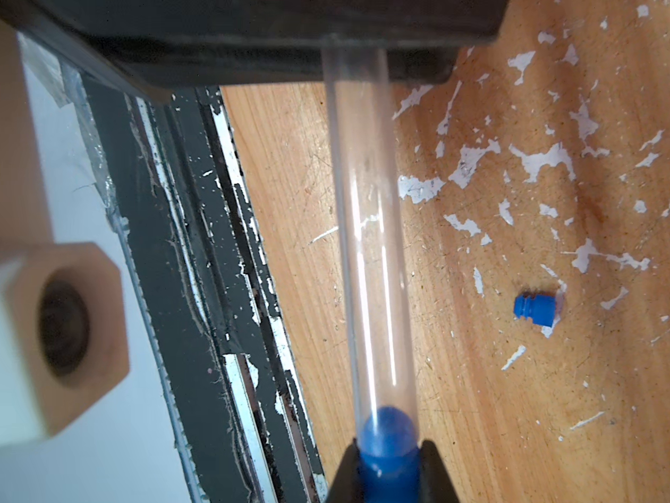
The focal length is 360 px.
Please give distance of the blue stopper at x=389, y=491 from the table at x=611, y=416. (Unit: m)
~0.178 metres
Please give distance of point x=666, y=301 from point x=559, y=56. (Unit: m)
~0.133 metres
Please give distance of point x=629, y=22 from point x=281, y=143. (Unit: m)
~0.205 metres
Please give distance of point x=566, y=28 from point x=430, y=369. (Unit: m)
~0.194 metres
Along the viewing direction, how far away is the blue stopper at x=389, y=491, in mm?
~78 millimetres
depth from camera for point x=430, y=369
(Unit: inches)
~8.7 inches
